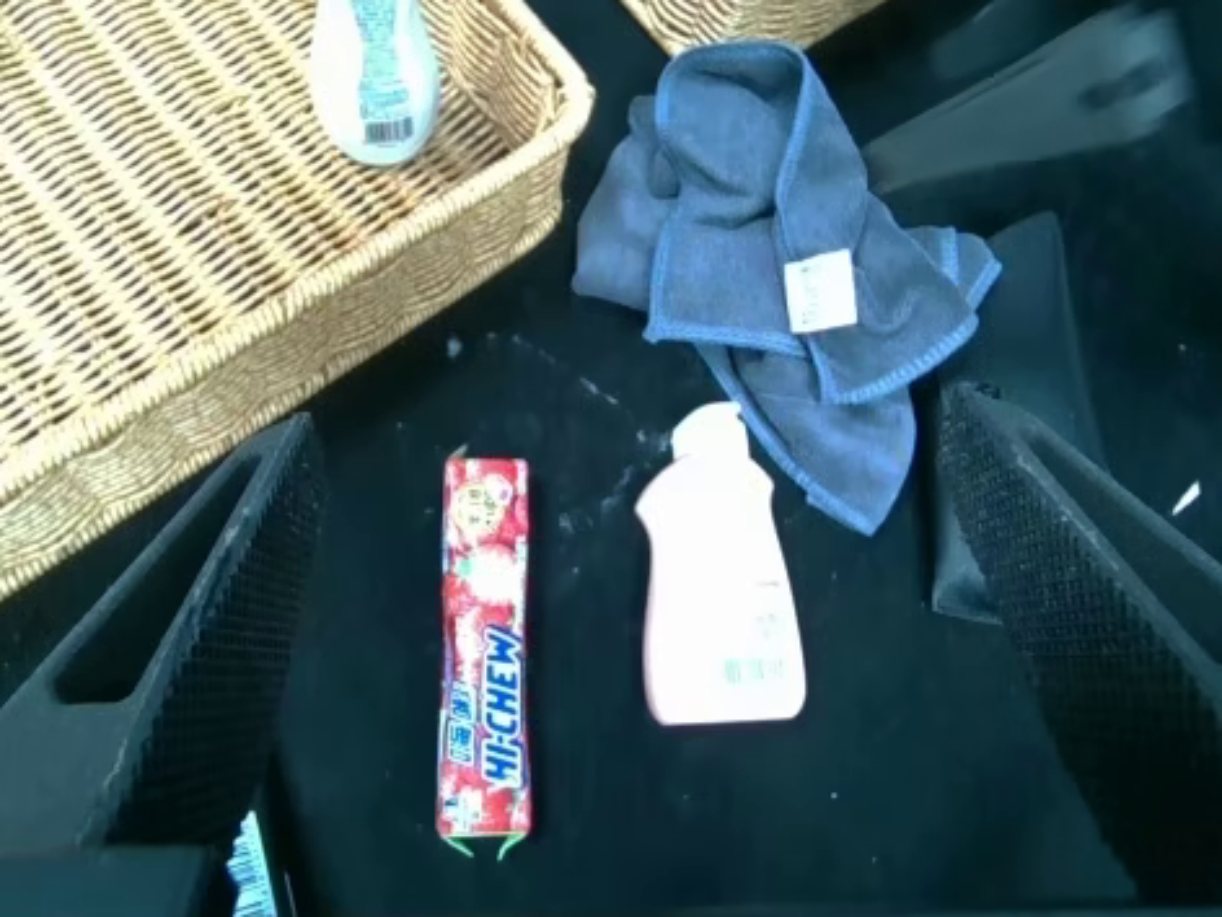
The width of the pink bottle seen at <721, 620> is 4.6cm.
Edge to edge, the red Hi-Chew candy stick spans 2.7cm.
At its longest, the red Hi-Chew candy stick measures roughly 12.5cm.
